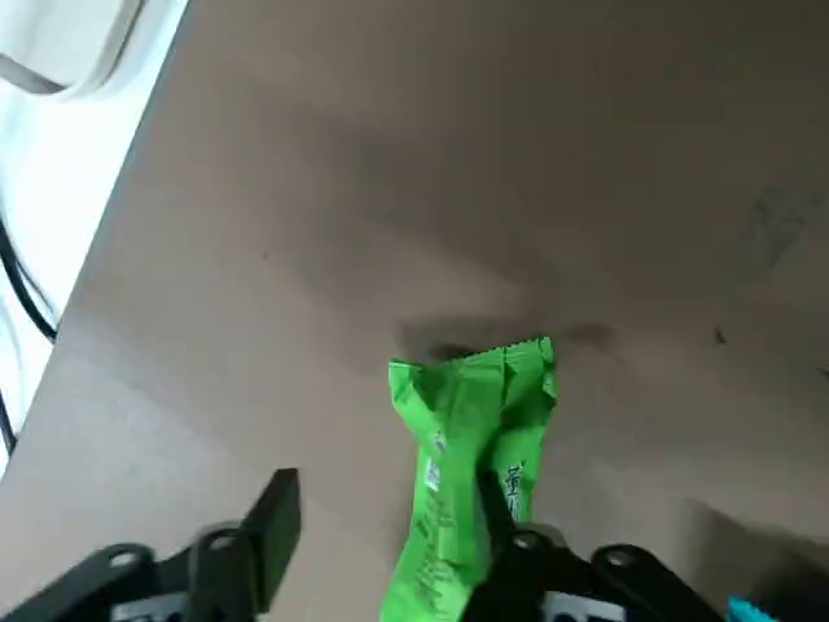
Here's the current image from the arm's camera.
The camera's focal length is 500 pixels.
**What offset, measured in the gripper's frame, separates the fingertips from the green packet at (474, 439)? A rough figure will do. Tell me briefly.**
0.03 metres right, 0.01 metres up and 0.00 metres forward from the fingertips.

